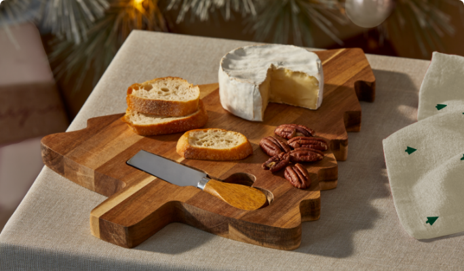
Euclidean the bread slice located at (x=164, y=122)–the cheese knife located at (x=198, y=181)	0.08 m
depth to the brie cheese wheel	0.75 m
camera depth of the pecan nut located at (x=308, y=143)	0.68 m
the acacia wood board located at (x=199, y=206) depth	0.62 m
the cheese knife camera range	0.65 m
